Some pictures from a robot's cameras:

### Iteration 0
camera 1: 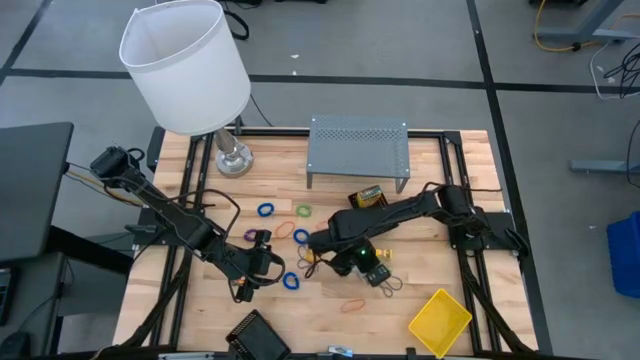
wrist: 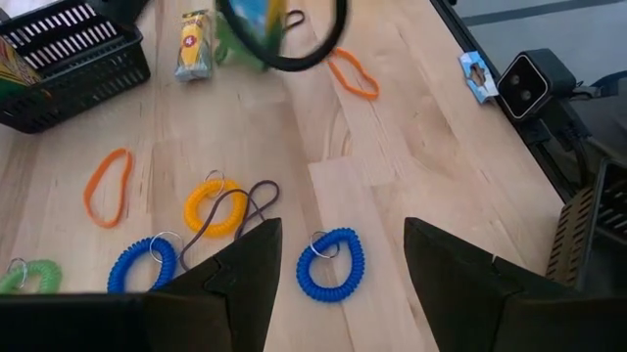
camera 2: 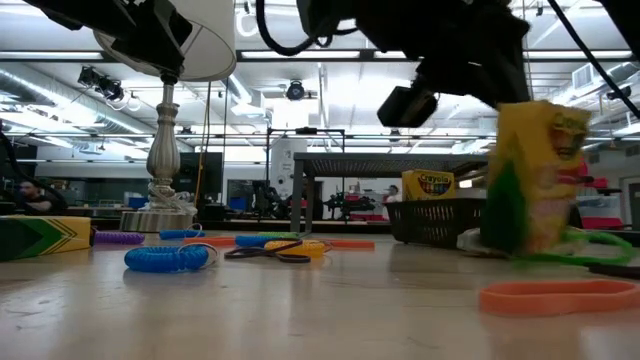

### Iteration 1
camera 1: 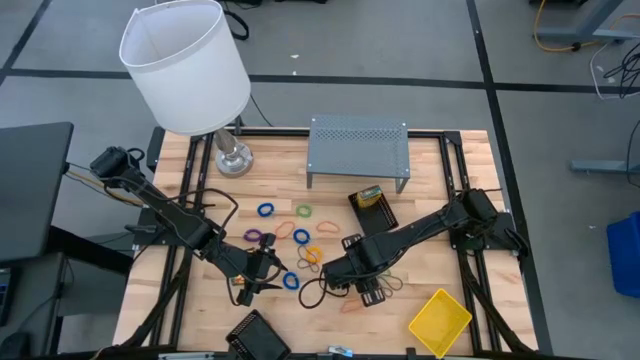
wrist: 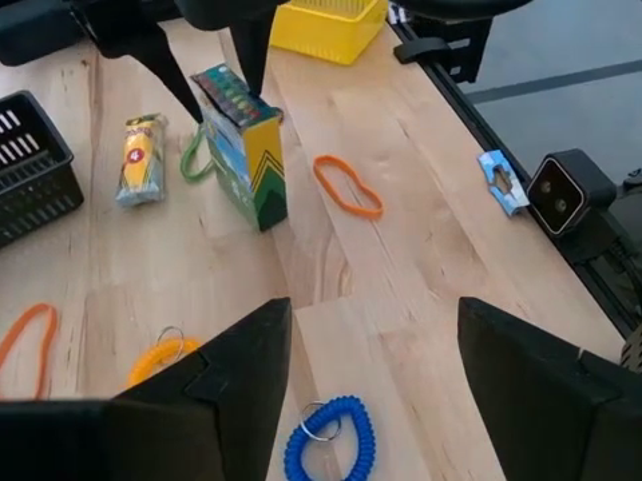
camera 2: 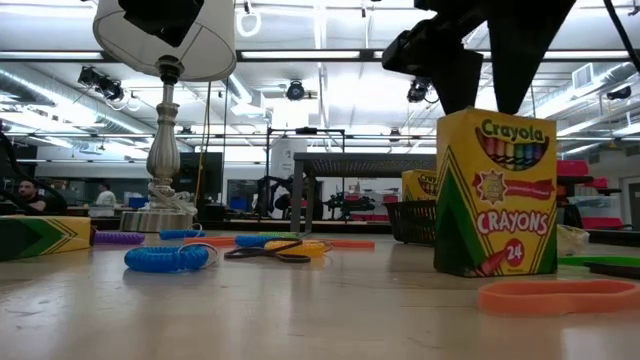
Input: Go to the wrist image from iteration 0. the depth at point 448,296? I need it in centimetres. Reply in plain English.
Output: Looks like 7.8 cm.
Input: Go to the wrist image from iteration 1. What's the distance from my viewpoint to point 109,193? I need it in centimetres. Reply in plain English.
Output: About 37.0 cm.
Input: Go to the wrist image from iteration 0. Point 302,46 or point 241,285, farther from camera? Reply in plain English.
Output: Farther: point 302,46
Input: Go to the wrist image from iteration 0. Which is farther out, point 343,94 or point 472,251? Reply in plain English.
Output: Point 343,94 lies farther out.
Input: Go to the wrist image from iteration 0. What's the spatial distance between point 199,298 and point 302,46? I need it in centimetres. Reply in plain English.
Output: That's roughly 34.5 cm.
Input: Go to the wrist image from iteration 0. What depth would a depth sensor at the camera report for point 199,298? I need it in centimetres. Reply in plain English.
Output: Roughly 5.6 cm from the viewpoint.
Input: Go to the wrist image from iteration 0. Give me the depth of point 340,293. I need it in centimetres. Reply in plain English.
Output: Roughly 22.4 cm.
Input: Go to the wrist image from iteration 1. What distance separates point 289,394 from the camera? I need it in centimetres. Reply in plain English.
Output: Approximately 26.0 cm.
